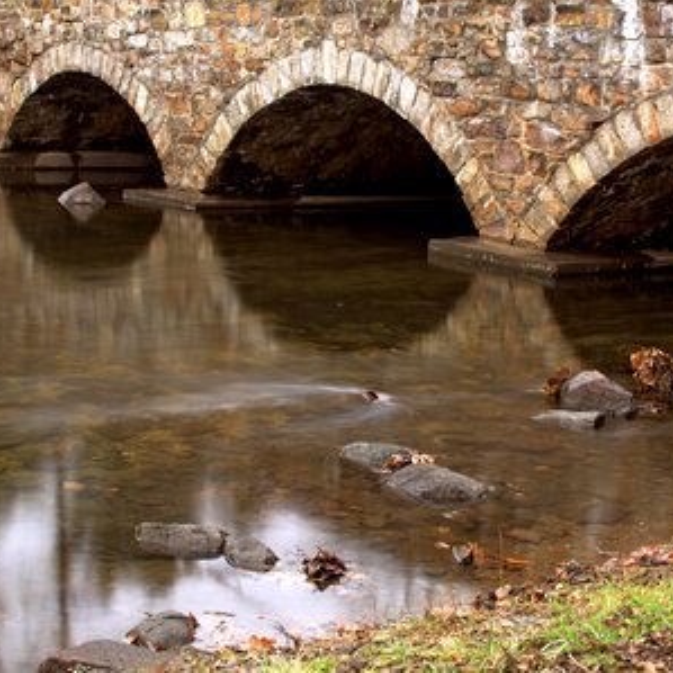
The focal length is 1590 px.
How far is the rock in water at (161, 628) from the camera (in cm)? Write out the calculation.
Edges: (125, 639), (198, 623)
True size ≈ 21.8 cm
Size in pixels = √((198 − 125)² + (639 − 623)²) = 75 px
Distance = focal length × true size / size in pixels = 1590 × 21.8 / 75 = 462.2 cm
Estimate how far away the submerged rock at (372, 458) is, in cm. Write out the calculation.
Edges: (339, 450), (413, 452)
True size ≈ 30.6 cm
Size in pixels = √((413 − 339)² + (452 − 450)²) = 74 px
Distance = focal length × true size / size in pixels = 1590 × 30.6 / 74 = 657.5 cm
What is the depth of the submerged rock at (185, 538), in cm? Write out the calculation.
Edges: (133, 538), (225, 542)
True size ≈ 32.1 cm
Size in pixels = √((225 − 133)² + (542 − 538)²) = 92 px
Distance = focal length × true size / size in pixels = 1590 × 32.1 / 92 = 554.8 cm
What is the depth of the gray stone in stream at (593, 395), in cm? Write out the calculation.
Edges: (559, 392), (635, 402)
True size ≈ 36.8 cm
Size in pixels = √((635 − 559)² + (402 − 392)²) = 77 px
Distance = focal length × true size / size in pixels = 1590 × 36.8 / 77 = 759.9 cm
